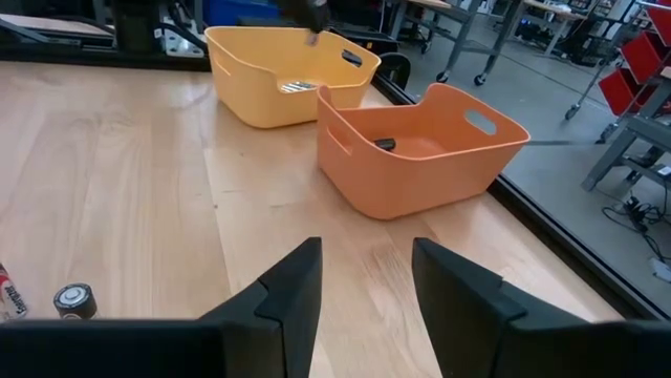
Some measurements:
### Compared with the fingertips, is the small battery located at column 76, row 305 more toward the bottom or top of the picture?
The small battery located at column 76, row 305 is nearer the bottom of the picture than the fingertips.

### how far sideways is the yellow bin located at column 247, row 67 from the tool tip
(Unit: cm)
Roughly 10.5cm to the left.

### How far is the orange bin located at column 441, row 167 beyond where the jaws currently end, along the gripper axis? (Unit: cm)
Still 18.4cm.

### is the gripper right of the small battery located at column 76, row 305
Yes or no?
Yes.

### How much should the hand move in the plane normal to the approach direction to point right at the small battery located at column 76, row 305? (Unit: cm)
It's 12.9cm to the left and 4.6cm down.

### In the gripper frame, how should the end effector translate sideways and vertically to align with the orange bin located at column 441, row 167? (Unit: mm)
Move 77mm to the right and 28mm down.

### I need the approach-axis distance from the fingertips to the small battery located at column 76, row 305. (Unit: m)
It's 0.029m.

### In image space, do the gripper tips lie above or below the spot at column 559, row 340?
The gripper tips appear above the spot at column 559, row 340 in the picture.

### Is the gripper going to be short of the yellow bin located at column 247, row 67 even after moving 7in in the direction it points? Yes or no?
Yes.

